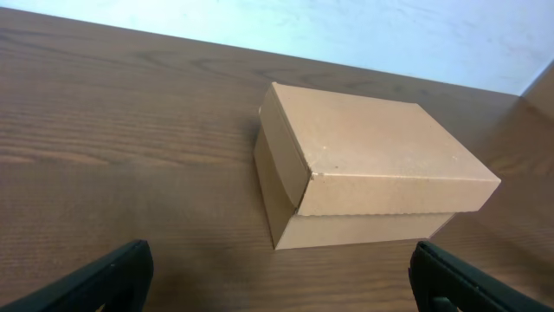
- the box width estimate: 16 cm
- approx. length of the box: 22 cm
